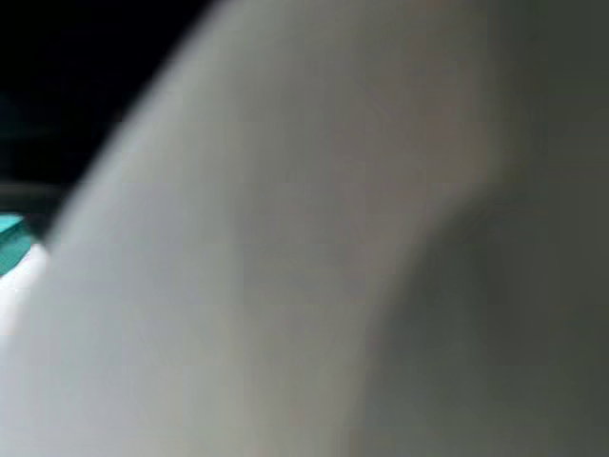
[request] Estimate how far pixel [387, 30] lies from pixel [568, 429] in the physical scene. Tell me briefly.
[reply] They're about 10.2 cm apart.
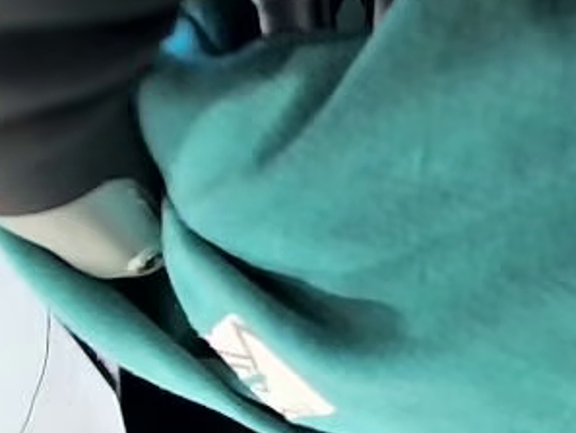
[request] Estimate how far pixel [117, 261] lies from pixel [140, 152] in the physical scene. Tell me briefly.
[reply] They're about 1.9 cm apart.
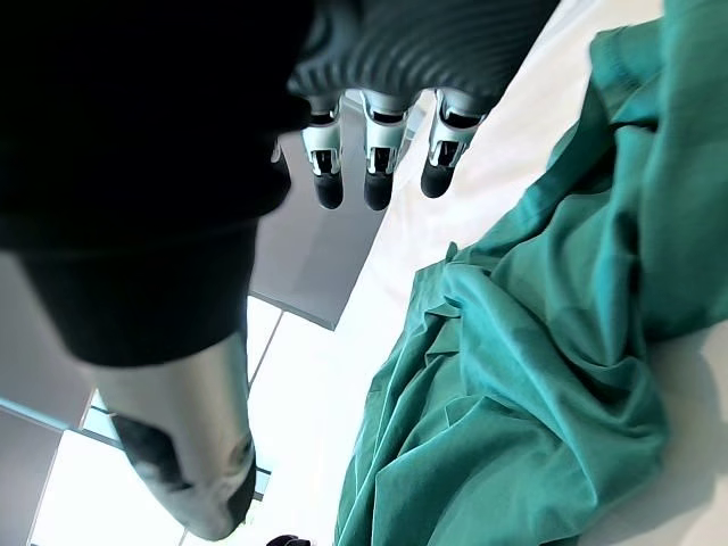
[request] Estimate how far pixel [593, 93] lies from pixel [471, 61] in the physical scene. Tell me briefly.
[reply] They're about 15.6 cm apart.
